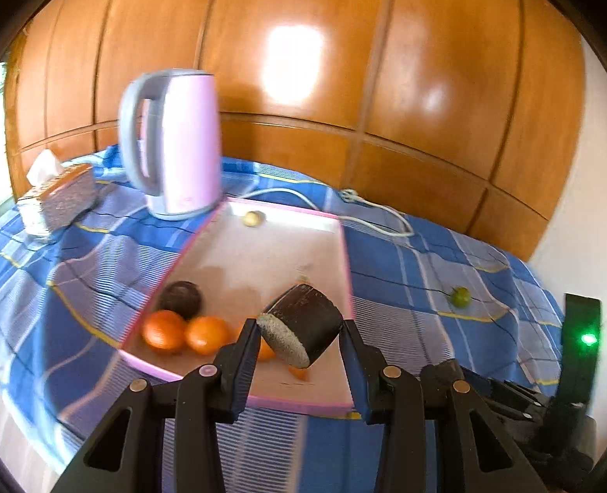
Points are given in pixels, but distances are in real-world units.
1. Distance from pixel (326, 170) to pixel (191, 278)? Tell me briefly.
As the crow flies, pixel (191, 278) to pixel (326, 170) is 388 millimetres.
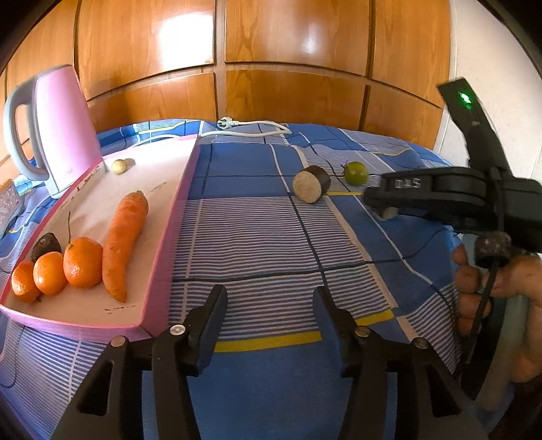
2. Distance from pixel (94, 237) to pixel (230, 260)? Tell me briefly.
As the crow flies, pixel (230, 260) to pixel (94, 237) is 146 millimetres.
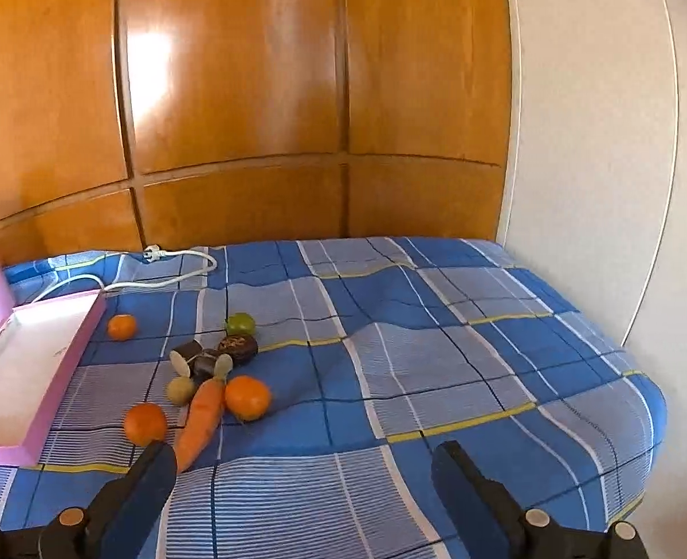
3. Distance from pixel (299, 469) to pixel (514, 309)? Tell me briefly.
As the crow flies, pixel (514, 309) to pixel (299, 469) is 394 millimetres.
